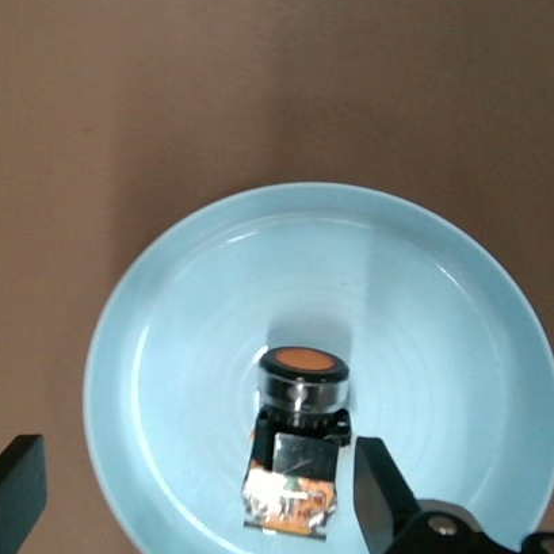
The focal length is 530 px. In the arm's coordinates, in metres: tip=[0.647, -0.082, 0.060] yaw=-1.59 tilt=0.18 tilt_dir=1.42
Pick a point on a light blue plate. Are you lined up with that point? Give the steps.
Light blue plate: at (446, 329)
Spot straight below the gripper: (233, 405)
Error right in the picture ≈ 0.085 m
Error up in the picture ≈ 0.034 m
Picture right, in the arm's axes = (cos(yaw), sin(yaw)) = (cos(-1.59), sin(-1.59)) = (-0.019, -1.000)
Picture up, in the arm's axes = (-sin(yaw), cos(yaw)) = (1.000, -0.019)
Move = error right × picture right + error up × picture up = 0.085 × (-0.019, -1.000) + 0.034 × (1.000, -0.019) = (0.032, -0.086) m
Goal = tip + move = (0.647, -0.082) + (0.032, -0.086) = (0.679, -0.168) m
Distance to move = √(0.032² + (-0.086)²) = 0.092 m
Lined up (within 0.02 m)? 0.092 ≥ 0.02, so no
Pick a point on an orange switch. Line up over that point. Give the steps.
Orange switch: at (300, 439)
Spot straight below the gripper: (233, 405)
Error right in the picture ≈ 0.029 m
Error up in the picture ≈ -0.002 m
Picture right, in the arm's axes = (cos(yaw), sin(yaw)) = (cos(-1.59), sin(-1.59)) = (-0.019, -1.000)
Picture up, in the arm's axes = (-sin(yaw), cos(yaw)) = (1.000, -0.019)
Move = error right × picture right + error up × picture up = 0.029 × (-0.019, -1.000) + (-0.002) × (1.000, -0.019) = (-0.003, -0.029) m
Goal = tip + move = (0.647, -0.082) + (-0.003, -0.029) = (0.644, -0.111) m
Distance to move = √((-0.003)² + (-0.029)²) = 0.029 m
Lined up before the move (within 0.02 m)? 0.029 ≥ 0.02, so no
